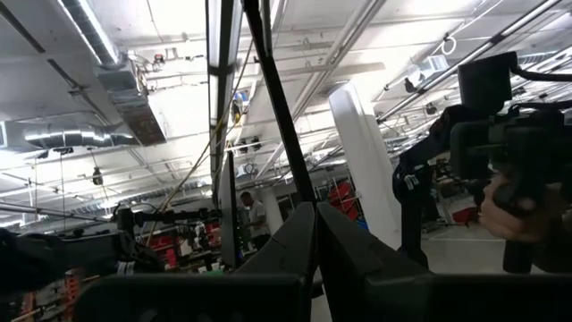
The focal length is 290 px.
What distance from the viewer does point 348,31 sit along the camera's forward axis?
9.864 ft

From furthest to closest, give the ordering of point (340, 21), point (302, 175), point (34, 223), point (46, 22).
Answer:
point (34, 223) → point (340, 21) → point (46, 22) → point (302, 175)

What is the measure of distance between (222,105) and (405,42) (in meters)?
2.671

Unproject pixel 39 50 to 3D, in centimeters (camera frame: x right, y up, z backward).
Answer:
(-208.4, 94.7, -240.0)

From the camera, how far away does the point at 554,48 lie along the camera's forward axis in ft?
14.460

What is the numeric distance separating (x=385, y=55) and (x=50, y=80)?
153.01 inches

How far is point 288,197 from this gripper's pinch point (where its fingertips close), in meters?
5.335

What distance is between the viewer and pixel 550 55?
4.461 m

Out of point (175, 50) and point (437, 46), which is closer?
point (175, 50)

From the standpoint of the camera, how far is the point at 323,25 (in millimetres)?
3077

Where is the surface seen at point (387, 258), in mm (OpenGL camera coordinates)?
(22, -21, -64)

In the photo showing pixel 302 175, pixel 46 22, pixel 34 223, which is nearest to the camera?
pixel 302 175

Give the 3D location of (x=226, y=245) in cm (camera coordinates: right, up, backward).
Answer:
(-22.9, -30.2, -106.9)

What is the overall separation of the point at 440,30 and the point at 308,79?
1.835m

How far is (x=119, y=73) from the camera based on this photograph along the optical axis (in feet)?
8.124

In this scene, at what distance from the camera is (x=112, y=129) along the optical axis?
345.8 cm

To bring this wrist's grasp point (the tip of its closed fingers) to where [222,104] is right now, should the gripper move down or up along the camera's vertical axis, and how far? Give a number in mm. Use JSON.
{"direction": "up", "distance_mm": 565}

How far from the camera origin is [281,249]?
6.8cm

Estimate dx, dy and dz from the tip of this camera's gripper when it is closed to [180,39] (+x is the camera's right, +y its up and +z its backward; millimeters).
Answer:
(-1006, 1156, -2532)

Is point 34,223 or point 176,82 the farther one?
point 34,223

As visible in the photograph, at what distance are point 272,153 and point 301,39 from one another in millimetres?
2736

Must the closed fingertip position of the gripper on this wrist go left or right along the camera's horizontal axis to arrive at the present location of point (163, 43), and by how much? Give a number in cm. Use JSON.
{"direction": "left", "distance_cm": 115.3}

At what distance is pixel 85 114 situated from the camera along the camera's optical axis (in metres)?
3.299

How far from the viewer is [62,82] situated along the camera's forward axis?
279.7 cm

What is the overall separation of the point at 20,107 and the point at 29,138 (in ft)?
1.032

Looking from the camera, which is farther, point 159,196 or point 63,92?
point 159,196

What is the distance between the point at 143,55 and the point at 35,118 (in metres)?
1.558
